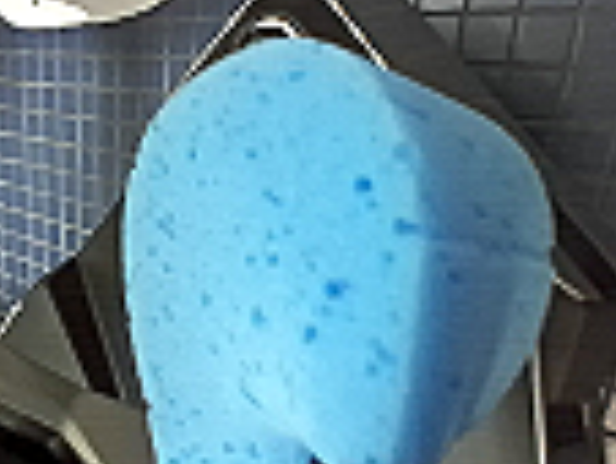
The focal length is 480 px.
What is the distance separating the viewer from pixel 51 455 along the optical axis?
300mm

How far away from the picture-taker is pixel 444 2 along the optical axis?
534mm

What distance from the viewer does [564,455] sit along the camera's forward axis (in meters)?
0.286

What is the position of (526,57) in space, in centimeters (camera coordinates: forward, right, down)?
(50.7, 22.2, -17.8)

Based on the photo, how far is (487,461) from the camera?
0.277 metres

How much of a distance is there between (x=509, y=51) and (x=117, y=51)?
58.5 cm

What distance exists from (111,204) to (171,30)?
322 millimetres

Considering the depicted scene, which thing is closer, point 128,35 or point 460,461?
point 460,461

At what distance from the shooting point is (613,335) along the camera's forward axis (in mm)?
290

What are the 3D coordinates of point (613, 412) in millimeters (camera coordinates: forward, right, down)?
(530, 325, 193)

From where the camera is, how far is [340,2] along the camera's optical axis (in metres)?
0.320

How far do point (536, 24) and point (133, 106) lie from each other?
0.580m

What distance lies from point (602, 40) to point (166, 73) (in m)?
0.556

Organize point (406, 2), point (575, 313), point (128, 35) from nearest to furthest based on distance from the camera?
point (575, 313)
point (406, 2)
point (128, 35)

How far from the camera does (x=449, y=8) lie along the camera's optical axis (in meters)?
0.533

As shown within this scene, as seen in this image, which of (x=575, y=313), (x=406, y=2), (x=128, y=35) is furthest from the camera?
(x=128, y=35)

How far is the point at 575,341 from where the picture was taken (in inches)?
10.15

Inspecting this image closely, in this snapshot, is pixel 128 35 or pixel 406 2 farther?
pixel 128 35

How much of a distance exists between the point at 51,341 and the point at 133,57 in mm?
467

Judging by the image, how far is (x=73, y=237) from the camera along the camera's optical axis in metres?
0.900

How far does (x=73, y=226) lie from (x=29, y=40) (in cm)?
36.0

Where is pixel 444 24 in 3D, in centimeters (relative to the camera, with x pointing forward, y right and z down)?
(53.8, 14.8, -22.7)

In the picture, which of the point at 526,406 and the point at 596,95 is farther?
the point at 596,95
